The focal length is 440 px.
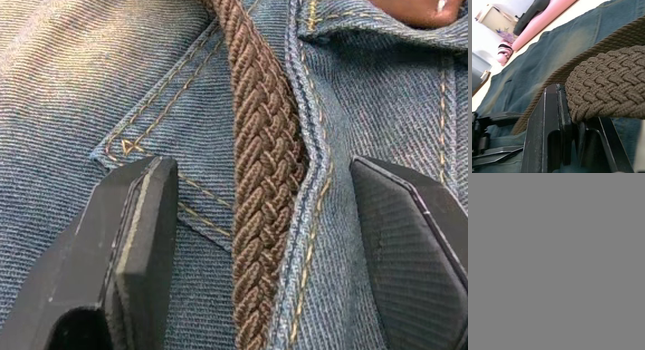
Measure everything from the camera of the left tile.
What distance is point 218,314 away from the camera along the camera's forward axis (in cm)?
9.2

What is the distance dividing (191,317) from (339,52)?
74 mm

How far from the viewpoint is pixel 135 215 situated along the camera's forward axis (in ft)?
0.221

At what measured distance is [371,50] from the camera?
0.112 metres

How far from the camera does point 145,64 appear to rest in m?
0.116

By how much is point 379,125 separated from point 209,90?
0.043 meters

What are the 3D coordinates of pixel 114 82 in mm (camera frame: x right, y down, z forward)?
(-31, -24, 113)

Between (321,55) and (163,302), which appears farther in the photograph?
(321,55)

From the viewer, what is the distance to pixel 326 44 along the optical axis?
111 millimetres

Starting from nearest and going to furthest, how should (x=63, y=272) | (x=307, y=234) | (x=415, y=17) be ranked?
(x=63, y=272)
(x=307, y=234)
(x=415, y=17)

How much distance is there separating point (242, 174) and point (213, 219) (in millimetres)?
20

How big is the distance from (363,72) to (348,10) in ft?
0.052

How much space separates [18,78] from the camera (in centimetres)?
11.4

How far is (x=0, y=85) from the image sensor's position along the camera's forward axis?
4.50 inches

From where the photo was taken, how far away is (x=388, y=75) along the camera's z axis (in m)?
0.110

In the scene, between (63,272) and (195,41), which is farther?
(195,41)

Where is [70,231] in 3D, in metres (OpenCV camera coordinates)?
(-0.024, 0.008, 0.065)

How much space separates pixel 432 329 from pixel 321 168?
0.032m

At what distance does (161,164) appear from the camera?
0.266 ft

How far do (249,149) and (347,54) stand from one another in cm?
4.6

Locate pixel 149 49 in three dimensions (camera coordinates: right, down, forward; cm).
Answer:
(-2.3, -3.4, 11.8)

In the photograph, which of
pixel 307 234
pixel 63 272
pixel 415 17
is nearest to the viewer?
pixel 63 272
